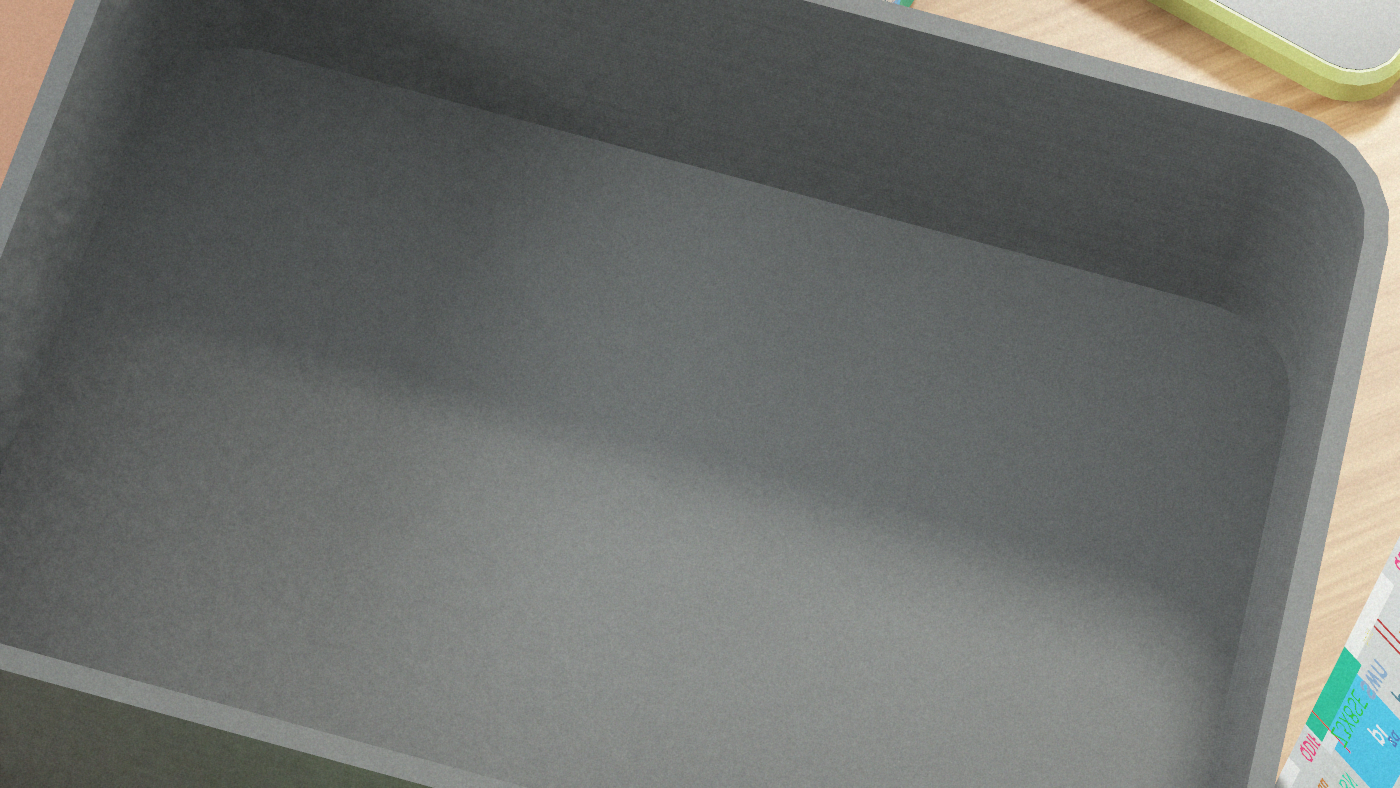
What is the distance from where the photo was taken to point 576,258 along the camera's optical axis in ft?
2.36

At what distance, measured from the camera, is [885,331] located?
718mm

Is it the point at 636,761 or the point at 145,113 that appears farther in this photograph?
the point at 145,113

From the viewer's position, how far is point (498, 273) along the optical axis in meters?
0.72

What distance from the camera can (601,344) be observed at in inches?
28.04

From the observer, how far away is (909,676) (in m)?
0.69

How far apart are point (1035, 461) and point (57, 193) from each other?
0.516 feet

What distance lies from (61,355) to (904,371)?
13.2cm

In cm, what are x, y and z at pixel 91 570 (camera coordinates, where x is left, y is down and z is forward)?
(9.2, 2.7, 68.5)

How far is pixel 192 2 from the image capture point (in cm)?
71.8

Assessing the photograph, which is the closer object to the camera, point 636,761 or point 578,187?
point 636,761

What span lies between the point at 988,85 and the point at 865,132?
0.089 feet

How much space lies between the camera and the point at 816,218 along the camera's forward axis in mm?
727

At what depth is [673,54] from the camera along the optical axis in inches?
27.71

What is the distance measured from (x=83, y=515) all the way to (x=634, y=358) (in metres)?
0.09

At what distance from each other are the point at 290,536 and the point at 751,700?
75 mm

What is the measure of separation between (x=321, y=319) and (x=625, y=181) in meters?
0.06

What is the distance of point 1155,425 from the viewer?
71.5 centimetres

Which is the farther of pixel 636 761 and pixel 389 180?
pixel 389 180

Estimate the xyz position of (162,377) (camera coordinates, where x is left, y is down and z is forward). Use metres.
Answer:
(0.083, -0.003, 0.702)

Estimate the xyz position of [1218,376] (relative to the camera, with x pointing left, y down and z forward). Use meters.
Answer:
(-0.082, -0.003, 0.720)
